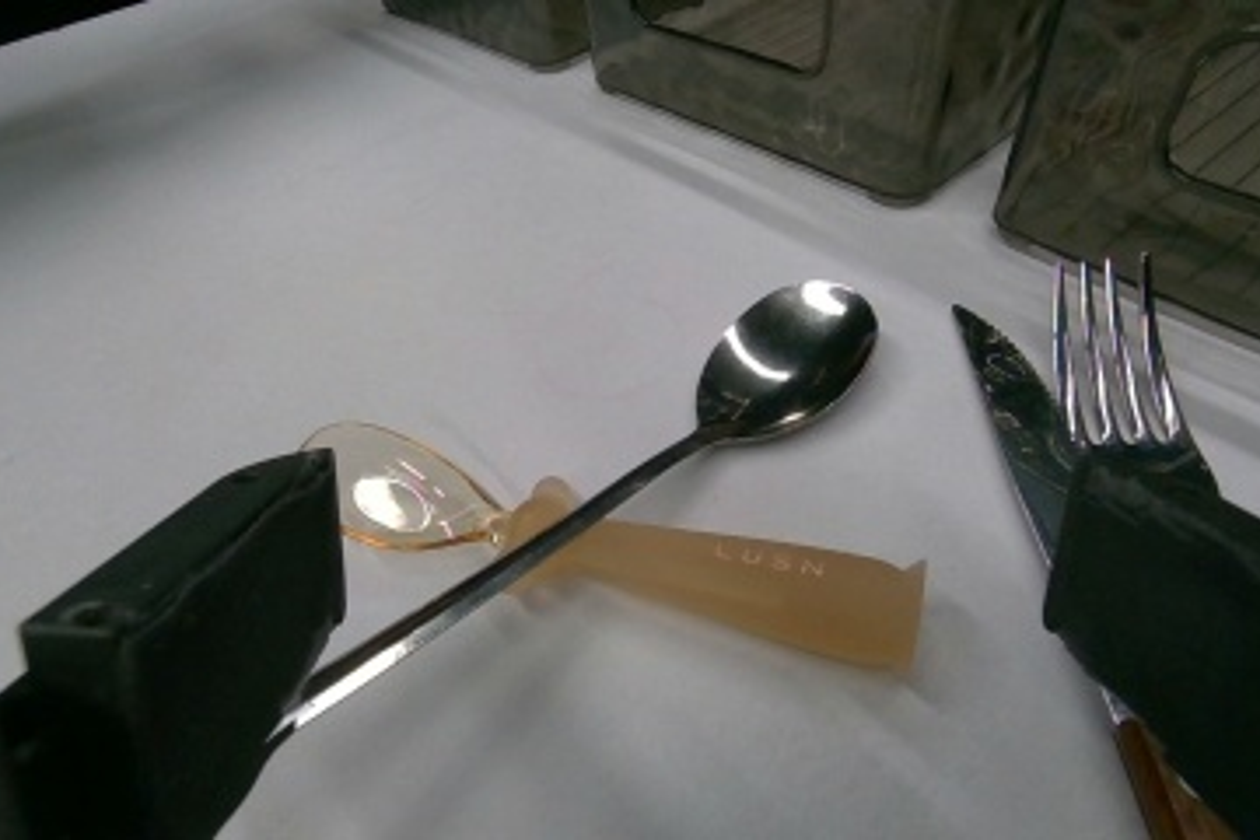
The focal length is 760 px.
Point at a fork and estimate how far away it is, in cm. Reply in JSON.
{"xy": [1128, 421], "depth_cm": 15.9}
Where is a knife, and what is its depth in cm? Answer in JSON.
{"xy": [1034, 446], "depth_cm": 15.8}
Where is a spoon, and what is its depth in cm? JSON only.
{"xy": [789, 358], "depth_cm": 17.7}
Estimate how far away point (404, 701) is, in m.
0.141
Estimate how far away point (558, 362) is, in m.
0.198
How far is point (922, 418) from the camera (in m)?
0.170
